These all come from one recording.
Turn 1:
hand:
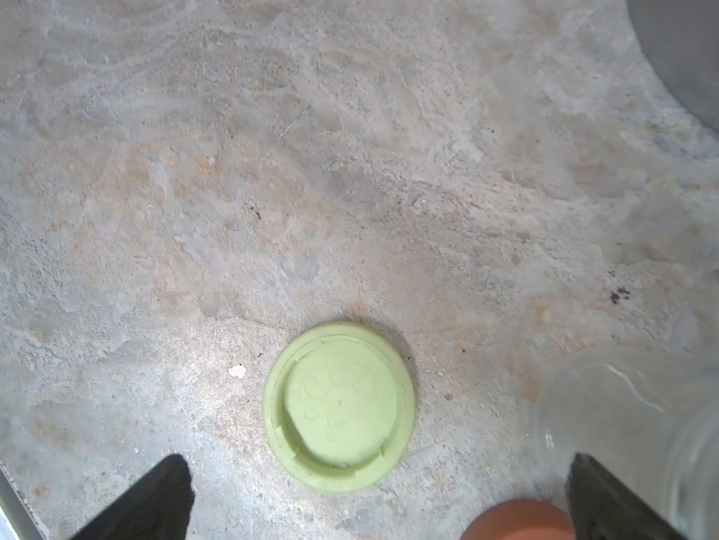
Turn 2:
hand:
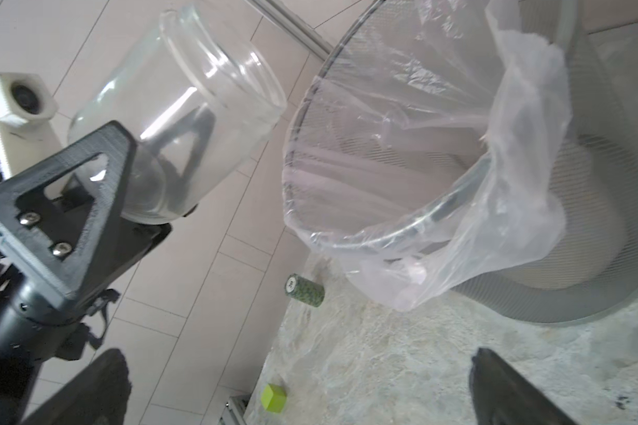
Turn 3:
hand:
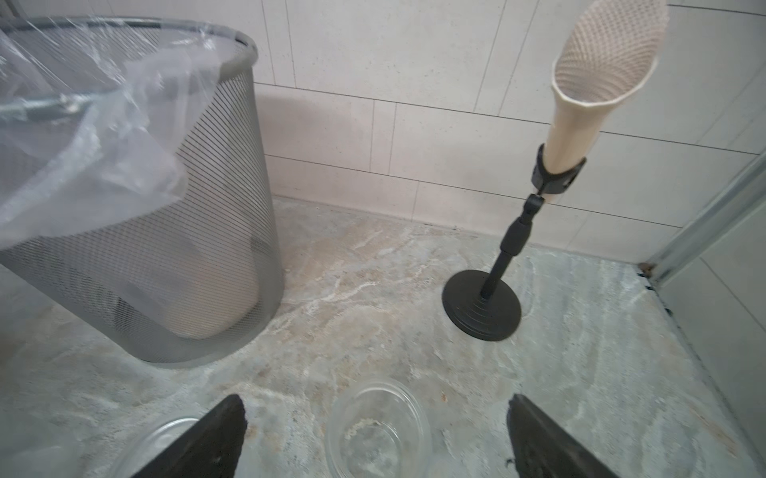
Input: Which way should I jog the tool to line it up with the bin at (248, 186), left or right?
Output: left
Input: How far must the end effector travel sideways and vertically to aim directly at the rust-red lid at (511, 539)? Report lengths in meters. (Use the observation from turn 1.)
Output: 0.069 m to the right, 0.119 m down
